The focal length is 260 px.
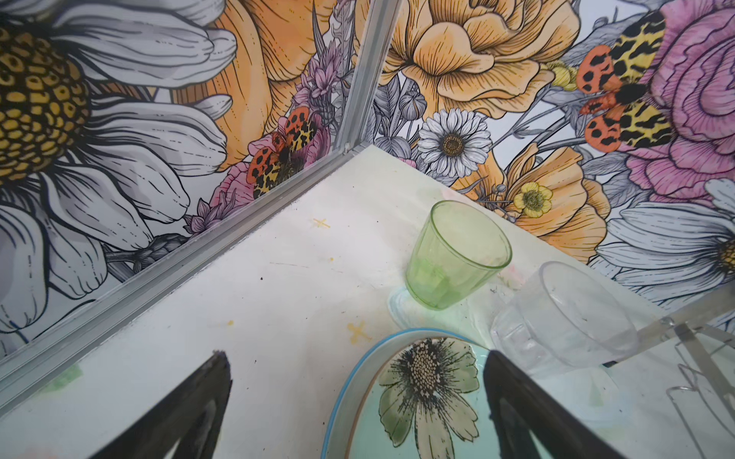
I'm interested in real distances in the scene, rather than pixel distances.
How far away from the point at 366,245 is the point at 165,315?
20.6 centimetres

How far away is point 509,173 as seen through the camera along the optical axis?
457 mm

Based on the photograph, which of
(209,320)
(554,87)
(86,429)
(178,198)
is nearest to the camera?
(86,429)

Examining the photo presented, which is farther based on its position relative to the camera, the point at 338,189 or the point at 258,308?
the point at 338,189

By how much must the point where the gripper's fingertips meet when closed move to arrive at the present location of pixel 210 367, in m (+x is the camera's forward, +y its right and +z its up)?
(-0.012, -0.046, 0.007)

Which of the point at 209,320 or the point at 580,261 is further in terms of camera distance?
the point at 580,261

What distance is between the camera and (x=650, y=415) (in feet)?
0.894

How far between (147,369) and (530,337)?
1.018 ft

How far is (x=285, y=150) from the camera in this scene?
0.391 metres

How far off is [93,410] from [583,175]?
60.4 centimetres

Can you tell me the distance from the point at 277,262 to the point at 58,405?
0.164 m

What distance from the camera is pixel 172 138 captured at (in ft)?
0.758

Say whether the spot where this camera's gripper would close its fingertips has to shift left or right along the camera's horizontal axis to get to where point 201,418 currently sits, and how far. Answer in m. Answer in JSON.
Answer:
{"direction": "left", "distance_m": 0.047}

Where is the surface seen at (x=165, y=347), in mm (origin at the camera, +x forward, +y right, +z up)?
(193, -144, -89)

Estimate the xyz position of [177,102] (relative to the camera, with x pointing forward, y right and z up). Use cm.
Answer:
(21.9, -15.3, 9.4)

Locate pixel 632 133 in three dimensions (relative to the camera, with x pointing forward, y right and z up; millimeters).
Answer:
(359, 383, 114)

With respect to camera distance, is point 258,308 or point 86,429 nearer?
point 86,429

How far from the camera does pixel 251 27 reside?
0.245 m

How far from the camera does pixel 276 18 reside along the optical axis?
0.865 ft

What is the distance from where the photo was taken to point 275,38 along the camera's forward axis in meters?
0.274

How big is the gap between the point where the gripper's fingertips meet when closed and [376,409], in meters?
0.101

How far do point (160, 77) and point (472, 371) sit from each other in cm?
33.4

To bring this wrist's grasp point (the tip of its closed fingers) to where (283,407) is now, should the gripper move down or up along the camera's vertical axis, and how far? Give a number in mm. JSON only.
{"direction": "down", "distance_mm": 77}

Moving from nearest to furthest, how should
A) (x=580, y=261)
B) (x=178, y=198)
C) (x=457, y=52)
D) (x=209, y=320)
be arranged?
(x=209, y=320) < (x=178, y=198) < (x=457, y=52) < (x=580, y=261)

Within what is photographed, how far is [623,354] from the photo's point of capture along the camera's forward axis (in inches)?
7.71

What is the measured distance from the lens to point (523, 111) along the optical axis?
40.7cm

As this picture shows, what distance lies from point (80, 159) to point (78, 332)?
13.2 cm
